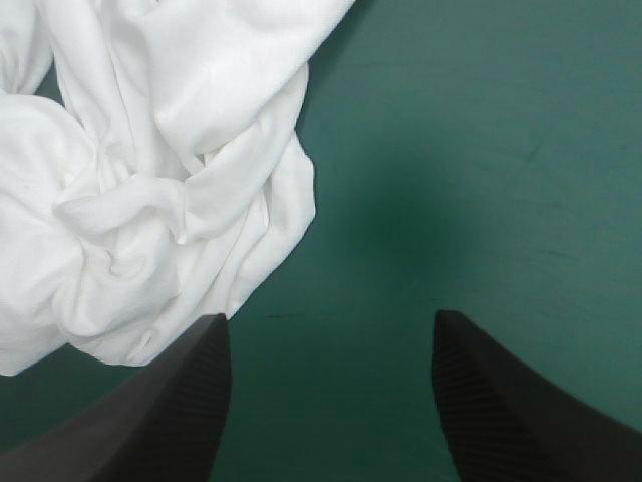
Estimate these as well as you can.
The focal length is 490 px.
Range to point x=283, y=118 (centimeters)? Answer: 22.6
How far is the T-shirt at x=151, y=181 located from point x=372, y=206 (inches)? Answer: 4.0
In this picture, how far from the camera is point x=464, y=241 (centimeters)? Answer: 23.4
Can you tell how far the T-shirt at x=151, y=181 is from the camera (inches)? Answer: 8.6
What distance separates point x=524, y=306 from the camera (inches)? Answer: 9.1
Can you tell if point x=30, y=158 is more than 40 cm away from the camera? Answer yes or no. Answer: No
